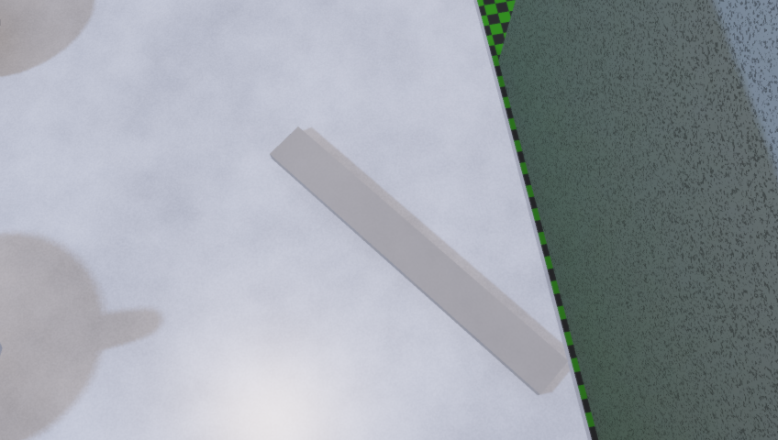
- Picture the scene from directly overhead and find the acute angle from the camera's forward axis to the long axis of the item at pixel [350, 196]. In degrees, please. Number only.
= 46
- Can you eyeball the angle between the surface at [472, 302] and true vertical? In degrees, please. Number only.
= 90
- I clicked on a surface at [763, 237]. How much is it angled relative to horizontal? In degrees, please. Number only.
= 90
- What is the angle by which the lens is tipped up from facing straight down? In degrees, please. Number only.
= 17
